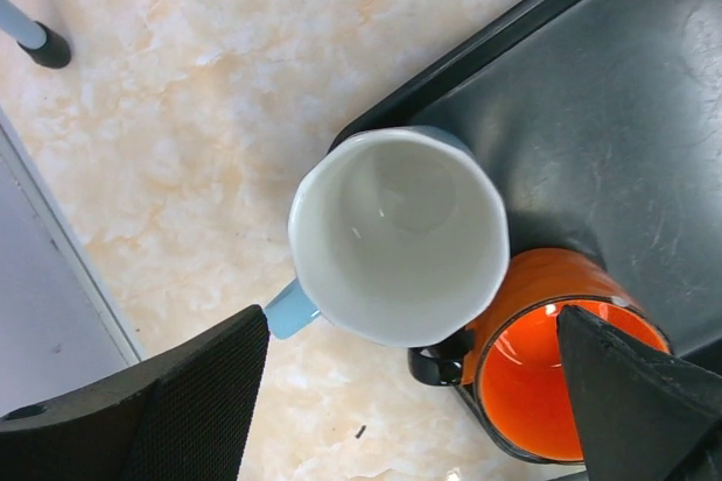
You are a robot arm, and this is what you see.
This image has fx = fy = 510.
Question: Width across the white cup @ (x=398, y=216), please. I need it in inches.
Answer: around 3.2 inches

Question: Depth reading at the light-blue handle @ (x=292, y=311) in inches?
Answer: around 8.2 inches

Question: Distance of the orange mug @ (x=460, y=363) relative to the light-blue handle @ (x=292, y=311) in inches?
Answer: around 3.3 inches

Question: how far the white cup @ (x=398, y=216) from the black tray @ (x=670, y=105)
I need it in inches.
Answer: around 6.2 inches

